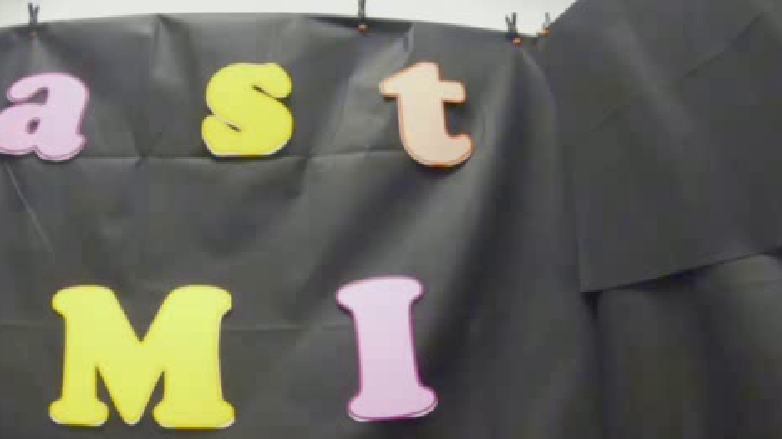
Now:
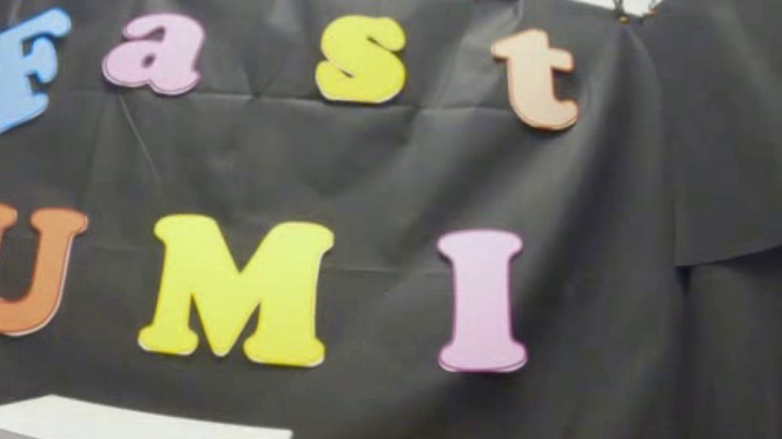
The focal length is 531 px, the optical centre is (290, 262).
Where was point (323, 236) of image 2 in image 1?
[220, 297]
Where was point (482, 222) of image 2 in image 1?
[380, 270]
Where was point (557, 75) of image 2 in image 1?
[449, 109]
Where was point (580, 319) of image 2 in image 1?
[488, 357]
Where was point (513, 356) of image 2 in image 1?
[423, 401]
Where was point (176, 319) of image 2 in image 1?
[84, 391]
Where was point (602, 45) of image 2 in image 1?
[495, 72]
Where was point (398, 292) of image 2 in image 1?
[301, 348]
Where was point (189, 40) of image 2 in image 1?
[73, 101]
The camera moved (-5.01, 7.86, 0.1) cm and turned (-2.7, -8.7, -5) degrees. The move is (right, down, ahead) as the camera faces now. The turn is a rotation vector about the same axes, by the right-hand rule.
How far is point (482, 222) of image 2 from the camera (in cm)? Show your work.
Same point in image 1: (380, 270)
Lens distortion: too large to triangulate
Depth by eye ~ 97.9 cm
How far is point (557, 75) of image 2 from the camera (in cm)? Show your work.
Same point in image 1: (449, 109)
Lens distortion: too large to triangulate
Depth by eye ~ 101.4 cm
